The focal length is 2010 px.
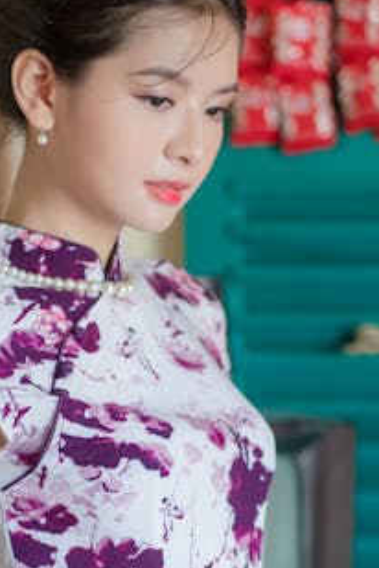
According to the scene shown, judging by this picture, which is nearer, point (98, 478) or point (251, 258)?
point (98, 478)

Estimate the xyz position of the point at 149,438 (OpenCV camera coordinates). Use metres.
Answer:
(-0.03, 0.12, 1.55)

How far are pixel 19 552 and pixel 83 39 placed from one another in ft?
1.33

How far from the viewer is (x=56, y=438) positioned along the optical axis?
154 centimetres

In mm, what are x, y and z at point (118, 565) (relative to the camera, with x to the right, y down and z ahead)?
(-54, 215, 1529)

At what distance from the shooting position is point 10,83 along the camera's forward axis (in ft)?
5.40

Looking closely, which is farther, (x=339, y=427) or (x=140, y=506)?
(x=339, y=427)

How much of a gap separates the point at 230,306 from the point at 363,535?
0.40 metres

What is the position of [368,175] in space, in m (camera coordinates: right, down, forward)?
(0.26, -0.16, 2.98)

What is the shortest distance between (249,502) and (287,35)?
1447mm

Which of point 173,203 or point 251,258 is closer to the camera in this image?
point 173,203

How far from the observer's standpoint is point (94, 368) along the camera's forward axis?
62.2 inches

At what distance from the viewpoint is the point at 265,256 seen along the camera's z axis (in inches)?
120

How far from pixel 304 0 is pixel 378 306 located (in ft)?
1.51

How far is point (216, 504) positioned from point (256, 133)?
1478 millimetres

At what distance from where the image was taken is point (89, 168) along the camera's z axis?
62.6 inches

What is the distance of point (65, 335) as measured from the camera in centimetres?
158

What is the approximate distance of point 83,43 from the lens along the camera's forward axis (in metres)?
1.59

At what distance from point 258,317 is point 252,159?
237mm

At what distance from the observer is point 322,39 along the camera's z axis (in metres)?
2.97

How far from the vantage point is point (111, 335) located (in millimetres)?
1614
